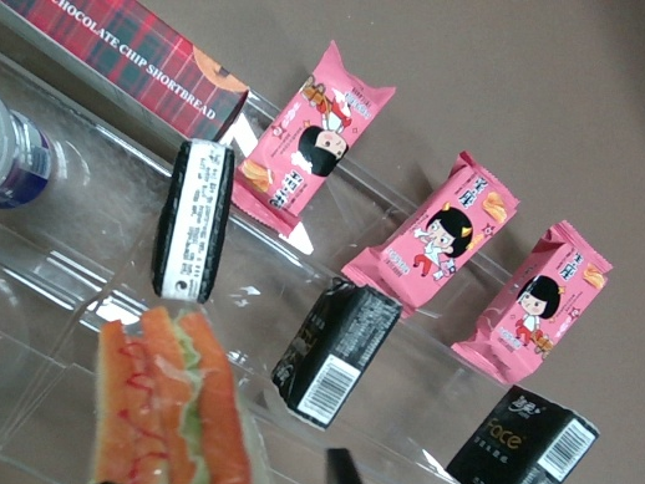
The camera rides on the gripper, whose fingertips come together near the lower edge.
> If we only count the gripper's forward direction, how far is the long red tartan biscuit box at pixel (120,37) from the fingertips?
Approx. 10.0cm.
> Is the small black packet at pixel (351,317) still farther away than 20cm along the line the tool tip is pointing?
Nope
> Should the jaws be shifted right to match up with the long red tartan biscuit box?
Nope
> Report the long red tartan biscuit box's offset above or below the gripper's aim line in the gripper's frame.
Shift 17.0cm up to line up.
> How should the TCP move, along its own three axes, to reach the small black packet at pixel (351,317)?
Move the gripper 5.5cm right, 3.3cm up and 8.7cm forward.
